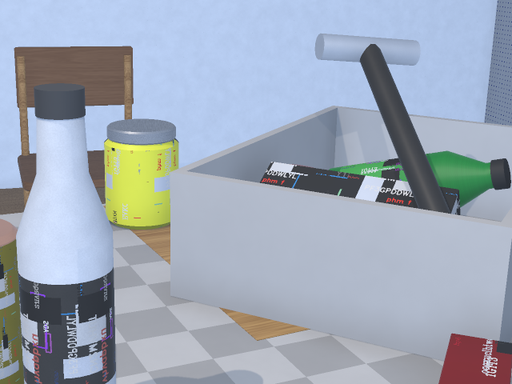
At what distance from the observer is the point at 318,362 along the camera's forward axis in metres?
0.659

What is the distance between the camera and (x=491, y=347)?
0.613m

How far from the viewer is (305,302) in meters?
0.712

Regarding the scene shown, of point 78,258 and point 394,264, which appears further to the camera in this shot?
point 394,264

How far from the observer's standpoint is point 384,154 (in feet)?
3.478

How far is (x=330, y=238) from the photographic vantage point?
686 millimetres

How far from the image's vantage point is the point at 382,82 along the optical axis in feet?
2.711

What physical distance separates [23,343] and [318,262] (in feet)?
0.867

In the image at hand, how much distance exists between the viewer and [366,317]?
0.688 metres

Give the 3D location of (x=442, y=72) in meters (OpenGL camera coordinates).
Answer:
(1.085, 0.698, -4.822)

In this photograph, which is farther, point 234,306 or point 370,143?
point 370,143

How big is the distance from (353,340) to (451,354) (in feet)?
0.374

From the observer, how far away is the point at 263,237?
71.4cm

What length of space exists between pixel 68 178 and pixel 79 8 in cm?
377.7

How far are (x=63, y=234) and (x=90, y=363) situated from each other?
8.9 centimetres

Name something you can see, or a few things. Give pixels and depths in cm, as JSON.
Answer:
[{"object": "bottle", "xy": [65, 253], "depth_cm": 49.8}, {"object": "hammer", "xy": [390, 104], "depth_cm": 80.7}]

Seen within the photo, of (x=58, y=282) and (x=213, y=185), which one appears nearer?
(x=58, y=282)

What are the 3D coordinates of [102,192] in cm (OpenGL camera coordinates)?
(-77.9, -0.2, -420.4)
